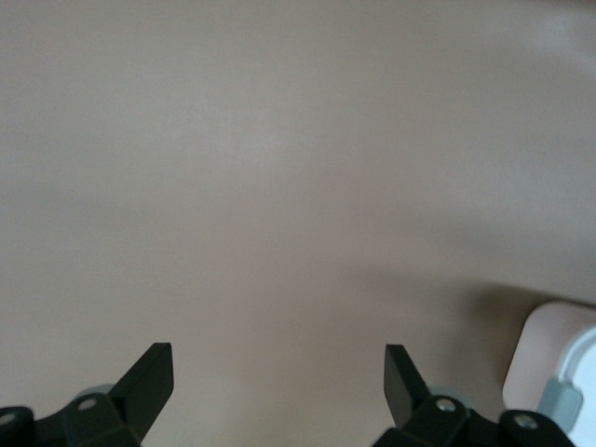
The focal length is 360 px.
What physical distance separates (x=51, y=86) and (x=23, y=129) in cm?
8.8

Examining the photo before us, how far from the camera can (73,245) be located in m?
0.607

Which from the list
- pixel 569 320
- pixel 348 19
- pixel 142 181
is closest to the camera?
pixel 569 320

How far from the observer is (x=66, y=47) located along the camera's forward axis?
1.848ft

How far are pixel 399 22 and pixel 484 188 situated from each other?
0.271 metres

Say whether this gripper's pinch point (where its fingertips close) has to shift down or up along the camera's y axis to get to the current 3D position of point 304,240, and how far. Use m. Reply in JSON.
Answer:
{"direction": "up", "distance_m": 0.042}

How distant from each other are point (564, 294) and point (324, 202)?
0.391 m

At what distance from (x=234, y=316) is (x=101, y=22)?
506 millimetres

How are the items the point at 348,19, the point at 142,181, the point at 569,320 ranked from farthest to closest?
the point at 142,181
the point at 348,19
the point at 569,320

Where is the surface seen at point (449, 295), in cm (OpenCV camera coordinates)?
(23.1, 10.6, 56.0)

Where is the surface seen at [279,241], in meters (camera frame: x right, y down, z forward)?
(-0.033, 0.022, 0.573)

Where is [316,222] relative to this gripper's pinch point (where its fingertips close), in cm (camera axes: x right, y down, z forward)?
(3.4, -7.1, 39.9)

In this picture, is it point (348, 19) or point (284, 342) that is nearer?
point (348, 19)

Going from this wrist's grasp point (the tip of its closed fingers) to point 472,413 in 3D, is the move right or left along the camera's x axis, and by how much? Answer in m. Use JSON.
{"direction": "right", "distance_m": 0.062}

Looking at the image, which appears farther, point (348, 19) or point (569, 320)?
point (348, 19)

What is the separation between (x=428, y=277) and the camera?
55.9 cm

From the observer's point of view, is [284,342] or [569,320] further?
[284,342]

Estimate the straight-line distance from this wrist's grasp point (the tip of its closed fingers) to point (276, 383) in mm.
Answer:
486

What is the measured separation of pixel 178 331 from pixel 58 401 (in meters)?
0.275

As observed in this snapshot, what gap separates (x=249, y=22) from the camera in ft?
1.750

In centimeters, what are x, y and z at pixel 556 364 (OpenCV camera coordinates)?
(30.4, 16.3, 42.6)

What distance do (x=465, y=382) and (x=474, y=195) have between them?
0.300m

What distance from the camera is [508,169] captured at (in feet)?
1.730

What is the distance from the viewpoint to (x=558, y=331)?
455 mm

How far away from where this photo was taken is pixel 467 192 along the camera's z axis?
537 mm

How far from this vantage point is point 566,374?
1.349ft

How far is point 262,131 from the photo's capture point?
0.553 meters
